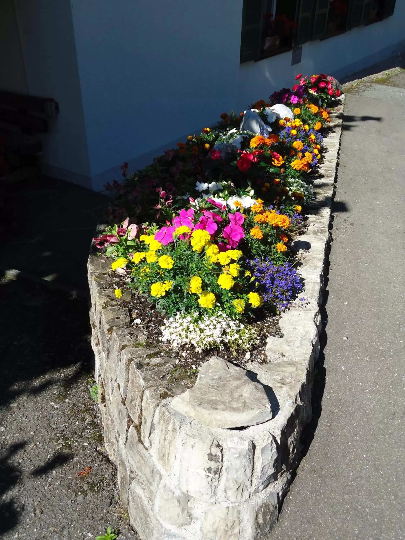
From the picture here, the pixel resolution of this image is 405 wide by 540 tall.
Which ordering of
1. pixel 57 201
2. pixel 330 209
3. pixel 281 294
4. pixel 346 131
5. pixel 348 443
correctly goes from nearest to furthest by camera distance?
pixel 348 443 < pixel 281 294 < pixel 330 209 < pixel 57 201 < pixel 346 131

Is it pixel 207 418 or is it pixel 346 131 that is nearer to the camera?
pixel 207 418

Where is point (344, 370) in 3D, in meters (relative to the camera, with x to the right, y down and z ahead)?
(0.89, 0.63, 3.02)

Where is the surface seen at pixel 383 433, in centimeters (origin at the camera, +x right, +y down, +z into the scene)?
(99, 89, 264)

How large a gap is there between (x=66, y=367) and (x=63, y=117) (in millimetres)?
3149

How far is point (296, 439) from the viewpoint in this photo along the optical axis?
7.61 feet

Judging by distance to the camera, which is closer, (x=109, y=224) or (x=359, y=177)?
(x=109, y=224)

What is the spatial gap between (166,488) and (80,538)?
707mm

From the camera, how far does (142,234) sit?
10.9ft

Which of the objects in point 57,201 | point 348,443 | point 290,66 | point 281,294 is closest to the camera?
point 348,443

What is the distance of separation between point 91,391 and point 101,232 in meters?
1.12

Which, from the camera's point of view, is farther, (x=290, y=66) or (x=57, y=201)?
(x=290, y=66)

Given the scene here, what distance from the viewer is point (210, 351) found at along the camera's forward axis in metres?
2.58

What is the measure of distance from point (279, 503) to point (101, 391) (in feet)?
4.51

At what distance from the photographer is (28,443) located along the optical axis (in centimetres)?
299

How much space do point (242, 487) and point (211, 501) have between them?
148 millimetres

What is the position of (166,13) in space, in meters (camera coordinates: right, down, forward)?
(-0.42, -3.04, 5.74)

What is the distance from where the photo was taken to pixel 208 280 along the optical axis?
2713 mm

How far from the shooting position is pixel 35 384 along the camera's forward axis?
11.1ft

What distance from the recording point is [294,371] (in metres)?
2.45

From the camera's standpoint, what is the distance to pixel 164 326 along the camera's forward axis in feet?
8.79

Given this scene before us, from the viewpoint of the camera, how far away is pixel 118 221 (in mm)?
3504

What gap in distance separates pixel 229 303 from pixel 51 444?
1.43 meters
